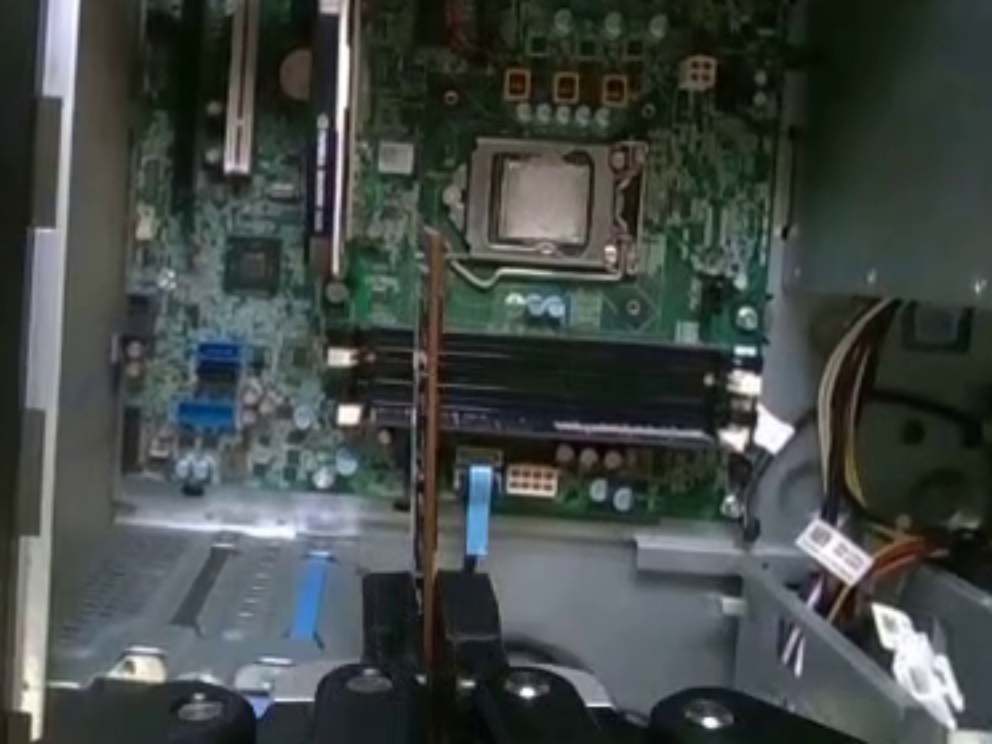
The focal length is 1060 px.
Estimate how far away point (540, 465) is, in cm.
39.8
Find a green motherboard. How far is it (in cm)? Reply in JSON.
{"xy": [566, 92], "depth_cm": 39.6}
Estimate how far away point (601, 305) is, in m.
0.404
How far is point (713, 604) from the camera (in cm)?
41.8
